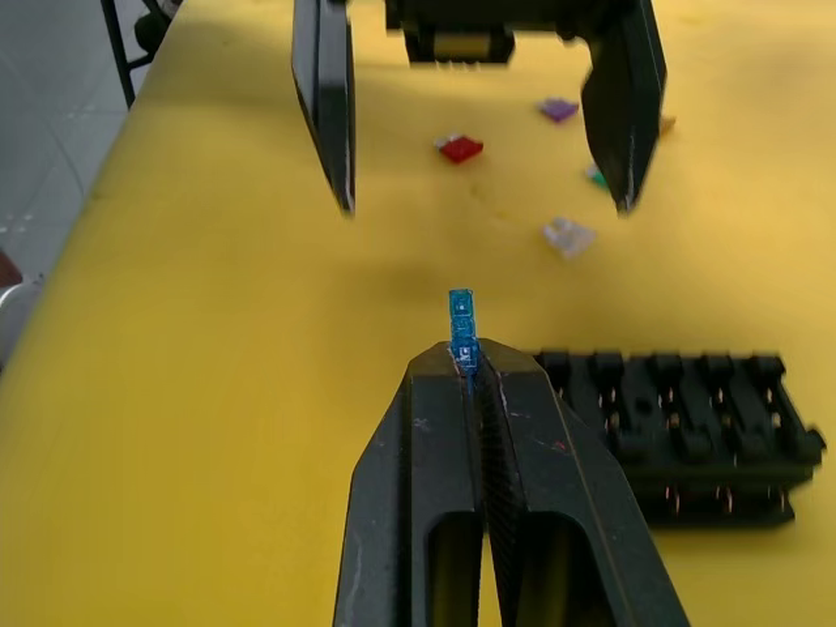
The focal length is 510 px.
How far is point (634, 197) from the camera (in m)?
0.134
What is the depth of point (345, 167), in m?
0.127
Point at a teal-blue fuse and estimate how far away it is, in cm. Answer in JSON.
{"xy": [460, 321], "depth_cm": 10.2}
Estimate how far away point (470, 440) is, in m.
0.067
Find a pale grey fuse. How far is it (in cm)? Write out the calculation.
Position in the image: (567, 235)
Edges: (551, 221), (585, 249)
Apparent span = sqrt((585 - 551)**2 + (249 - 221)**2) = 44 px
True span ~ 1.9 cm
Distance = focal length * true span / apparent span = 510 * 1.9 / 44 = 22.0 cm
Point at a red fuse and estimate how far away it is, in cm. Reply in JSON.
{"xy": [457, 148], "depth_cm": 23.5}
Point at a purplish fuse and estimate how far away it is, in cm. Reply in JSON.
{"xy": [559, 110], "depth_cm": 25.9}
